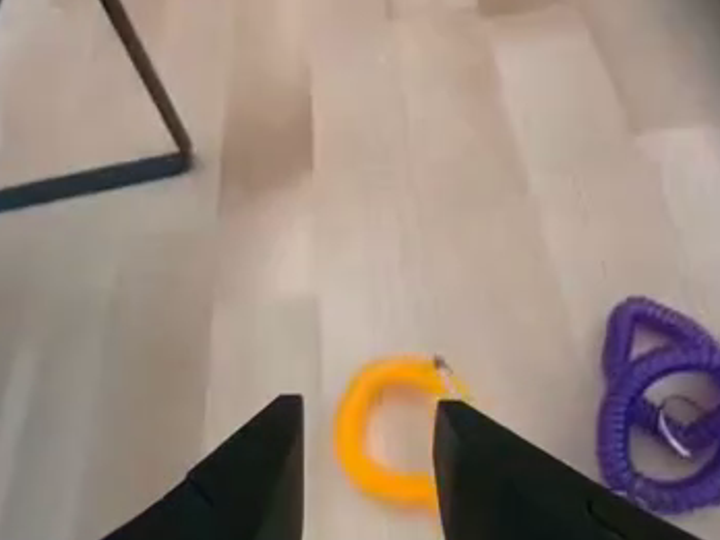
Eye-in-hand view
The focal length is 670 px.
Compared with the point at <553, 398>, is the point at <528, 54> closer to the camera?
No
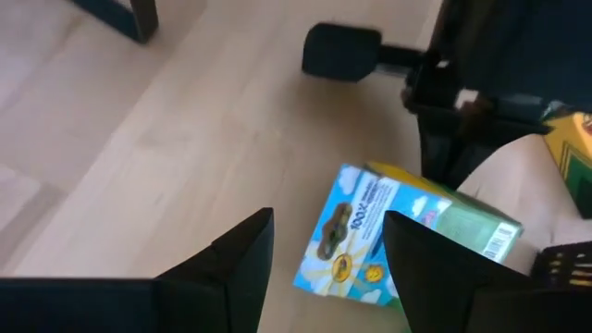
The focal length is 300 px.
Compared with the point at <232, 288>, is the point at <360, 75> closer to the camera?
No
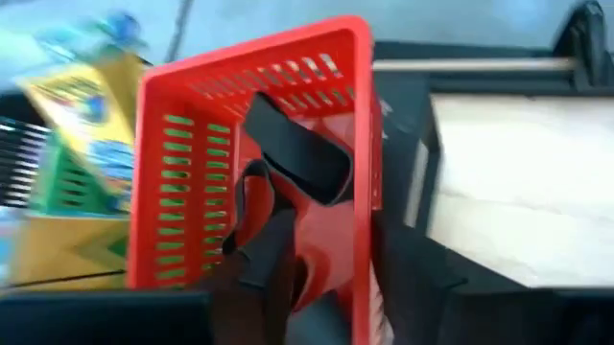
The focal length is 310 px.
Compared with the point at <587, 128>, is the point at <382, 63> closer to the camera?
No
